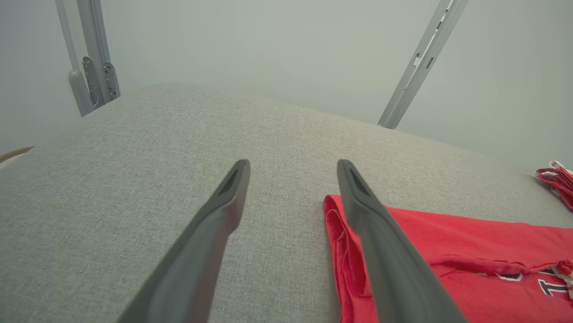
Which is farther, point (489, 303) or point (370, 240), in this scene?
point (489, 303)

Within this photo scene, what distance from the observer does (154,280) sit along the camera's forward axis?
55 mm

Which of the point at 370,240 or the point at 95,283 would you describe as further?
the point at 95,283

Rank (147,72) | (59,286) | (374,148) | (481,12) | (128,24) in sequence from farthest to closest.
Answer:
1. (147,72)
2. (128,24)
3. (481,12)
4. (374,148)
5. (59,286)

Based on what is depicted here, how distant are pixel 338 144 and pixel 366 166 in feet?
0.190

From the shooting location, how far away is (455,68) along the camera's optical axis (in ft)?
2.214

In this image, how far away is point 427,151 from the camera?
0.404 metres

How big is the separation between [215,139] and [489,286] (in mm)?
332

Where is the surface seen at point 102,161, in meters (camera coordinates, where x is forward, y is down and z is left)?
(0.227, 0.009, 0.198)

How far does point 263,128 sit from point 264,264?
0.207 metres

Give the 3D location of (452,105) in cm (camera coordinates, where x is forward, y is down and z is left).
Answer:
(73.9, -16.5, -57.5)

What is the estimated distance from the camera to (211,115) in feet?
1.121

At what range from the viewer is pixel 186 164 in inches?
9.67

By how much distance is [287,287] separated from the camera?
0.554 feet

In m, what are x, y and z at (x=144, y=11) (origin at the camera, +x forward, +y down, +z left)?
(0.633, -0.428, 0.430)

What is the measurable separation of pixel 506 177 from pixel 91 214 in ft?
2.070

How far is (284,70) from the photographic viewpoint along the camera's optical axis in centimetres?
71.1

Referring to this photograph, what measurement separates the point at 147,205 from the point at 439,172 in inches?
15.83

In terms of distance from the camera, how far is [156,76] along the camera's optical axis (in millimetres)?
746

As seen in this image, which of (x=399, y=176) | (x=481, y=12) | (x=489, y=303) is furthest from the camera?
(x=481, y=12)

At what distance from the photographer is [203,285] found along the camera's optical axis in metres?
0.061

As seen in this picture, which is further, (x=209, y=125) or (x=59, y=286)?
(x=209, y=125)

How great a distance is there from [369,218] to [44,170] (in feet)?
0.994
